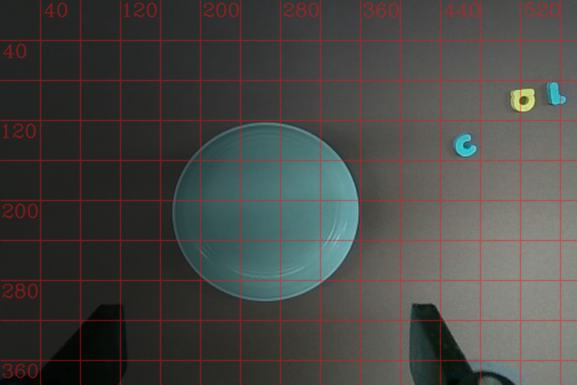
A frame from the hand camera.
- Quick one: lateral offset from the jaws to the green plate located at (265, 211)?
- left: 0.029 meters
